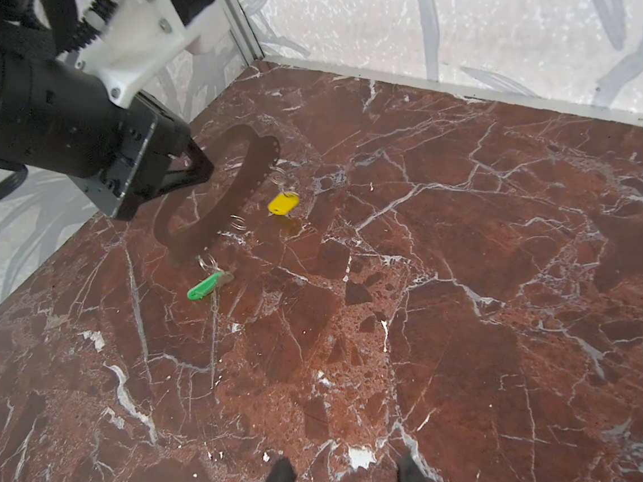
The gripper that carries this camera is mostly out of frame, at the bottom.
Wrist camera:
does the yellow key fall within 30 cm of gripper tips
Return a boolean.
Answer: false
